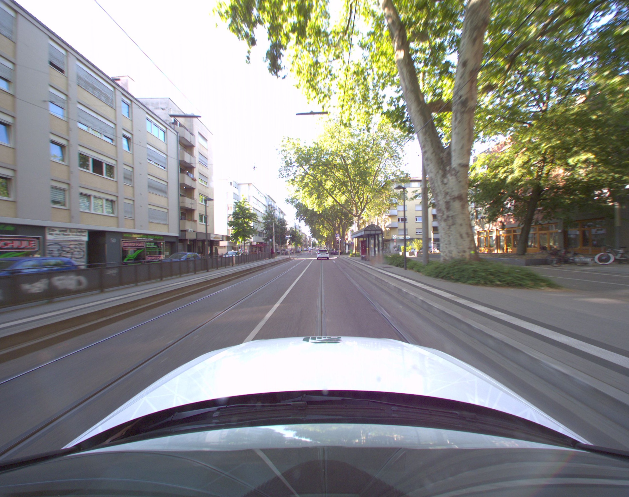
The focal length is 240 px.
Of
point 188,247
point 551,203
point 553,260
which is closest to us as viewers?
point 553,260

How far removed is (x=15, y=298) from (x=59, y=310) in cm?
150

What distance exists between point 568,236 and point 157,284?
31.4m

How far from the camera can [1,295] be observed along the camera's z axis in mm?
5312

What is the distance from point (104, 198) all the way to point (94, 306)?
17.2m

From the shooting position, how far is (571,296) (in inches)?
228

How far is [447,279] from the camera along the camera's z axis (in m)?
8.16

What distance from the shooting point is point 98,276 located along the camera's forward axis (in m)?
7.66

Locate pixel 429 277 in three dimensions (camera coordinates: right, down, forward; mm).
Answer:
(4241, 1131, 9022)

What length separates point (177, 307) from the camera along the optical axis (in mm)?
6590

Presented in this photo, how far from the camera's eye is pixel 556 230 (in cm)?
2208

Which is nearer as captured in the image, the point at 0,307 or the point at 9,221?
the point at 0,307

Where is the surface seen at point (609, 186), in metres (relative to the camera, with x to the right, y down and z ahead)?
(19.54, -4.04, 15.81)

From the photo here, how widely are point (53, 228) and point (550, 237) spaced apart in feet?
129

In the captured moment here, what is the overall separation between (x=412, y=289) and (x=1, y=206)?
64.8ft

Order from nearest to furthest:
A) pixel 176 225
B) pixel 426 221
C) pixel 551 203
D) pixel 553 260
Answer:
1. pixel 426 221
2. pixel 553 260
3. pixel 551 203
4. pixel 176 225

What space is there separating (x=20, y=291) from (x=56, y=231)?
42.1 feet

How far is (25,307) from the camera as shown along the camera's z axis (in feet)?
19.1

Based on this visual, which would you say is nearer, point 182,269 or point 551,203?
point 182,269

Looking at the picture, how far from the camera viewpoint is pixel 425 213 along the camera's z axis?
37.5 ft

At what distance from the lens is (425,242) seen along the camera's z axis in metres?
11.4

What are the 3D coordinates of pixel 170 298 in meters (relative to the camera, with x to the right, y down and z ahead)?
(-4.52, 1.54, 7.18)
